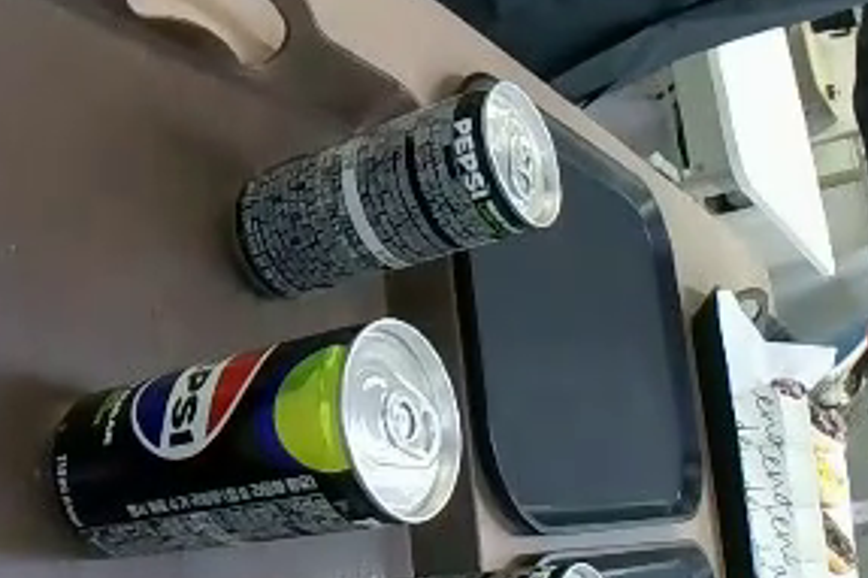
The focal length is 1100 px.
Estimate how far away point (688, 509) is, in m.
0.800
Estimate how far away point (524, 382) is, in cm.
60.2
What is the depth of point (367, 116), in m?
0.489
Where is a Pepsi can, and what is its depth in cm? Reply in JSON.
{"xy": [258, 443], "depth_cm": 26.1}
